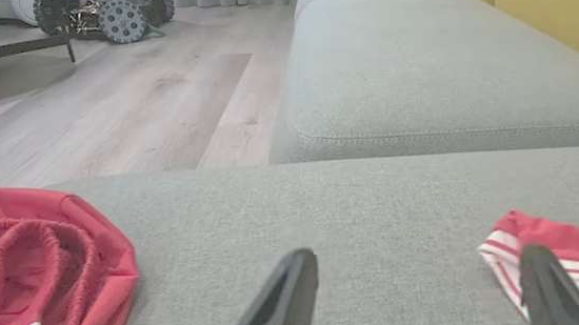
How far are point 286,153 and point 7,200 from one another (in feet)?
1.246

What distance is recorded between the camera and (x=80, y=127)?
176.8cm

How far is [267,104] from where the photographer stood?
1.847m

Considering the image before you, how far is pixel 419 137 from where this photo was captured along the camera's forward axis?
63.6 cm

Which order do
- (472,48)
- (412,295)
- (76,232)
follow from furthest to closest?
(472,48) → (76,232) → (412,295)

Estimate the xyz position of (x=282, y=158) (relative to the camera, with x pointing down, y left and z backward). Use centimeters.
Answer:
(-0.5, 0.7, -69.4)

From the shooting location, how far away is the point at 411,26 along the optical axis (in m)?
1.046

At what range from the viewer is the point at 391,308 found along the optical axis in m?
0.278

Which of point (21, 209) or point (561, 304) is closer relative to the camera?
point (561, 304)

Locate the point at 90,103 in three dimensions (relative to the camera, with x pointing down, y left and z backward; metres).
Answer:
(-0.192, 0.659, -1.980)

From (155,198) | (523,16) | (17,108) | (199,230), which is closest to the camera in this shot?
(199,230)

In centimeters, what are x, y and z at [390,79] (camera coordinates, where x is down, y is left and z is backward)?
(-12.0, -14.3, -74.3)

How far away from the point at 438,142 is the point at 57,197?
1.420ft

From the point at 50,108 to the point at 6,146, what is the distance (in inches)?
12.12

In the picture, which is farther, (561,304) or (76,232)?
(76,232)

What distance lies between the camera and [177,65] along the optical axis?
237.8cm

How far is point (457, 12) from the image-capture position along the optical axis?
122.5 centimetres

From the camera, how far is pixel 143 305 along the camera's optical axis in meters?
0.319

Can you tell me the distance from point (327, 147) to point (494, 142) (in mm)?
211

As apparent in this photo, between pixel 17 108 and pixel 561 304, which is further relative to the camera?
pixel 17 108

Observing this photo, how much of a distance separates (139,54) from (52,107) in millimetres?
701

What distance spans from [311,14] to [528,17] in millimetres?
556

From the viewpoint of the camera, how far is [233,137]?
62.77 inches
